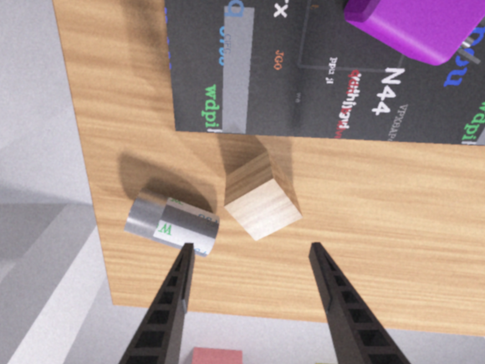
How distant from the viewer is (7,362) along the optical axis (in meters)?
0.74

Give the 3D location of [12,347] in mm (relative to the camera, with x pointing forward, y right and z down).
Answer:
(769, -675, 487)

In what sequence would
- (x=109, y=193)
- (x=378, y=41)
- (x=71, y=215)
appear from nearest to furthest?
(x=378, y=41) < (x=109, y=193) < (x=71, y=215)

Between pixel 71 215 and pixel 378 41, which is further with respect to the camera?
pixel 71 215

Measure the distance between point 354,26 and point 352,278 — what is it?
22.0 centimetres

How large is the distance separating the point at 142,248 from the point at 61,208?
1352mm

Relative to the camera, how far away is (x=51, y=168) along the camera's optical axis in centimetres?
118.8

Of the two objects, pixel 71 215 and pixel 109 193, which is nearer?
pixel 109 193

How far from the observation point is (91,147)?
0.18m

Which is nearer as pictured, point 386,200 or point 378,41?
point 378,41

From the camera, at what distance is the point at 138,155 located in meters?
0.18

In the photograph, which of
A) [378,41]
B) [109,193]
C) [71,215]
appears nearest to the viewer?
[378,41]

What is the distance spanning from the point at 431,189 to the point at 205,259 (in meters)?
0.19

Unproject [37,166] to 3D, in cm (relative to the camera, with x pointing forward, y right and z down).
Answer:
(118.0, -92.2, -7.1)

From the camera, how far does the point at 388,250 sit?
9.45 inches

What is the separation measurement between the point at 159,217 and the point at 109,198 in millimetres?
55

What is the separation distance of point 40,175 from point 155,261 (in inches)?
50.73

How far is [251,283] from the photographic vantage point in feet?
0.87

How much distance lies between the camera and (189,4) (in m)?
0.12

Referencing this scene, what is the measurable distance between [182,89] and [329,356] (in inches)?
103.11

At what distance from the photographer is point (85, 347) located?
6.858 ft

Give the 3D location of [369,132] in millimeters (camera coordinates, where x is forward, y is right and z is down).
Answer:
(158, 74, -29)

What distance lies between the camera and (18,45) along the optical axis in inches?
20.64
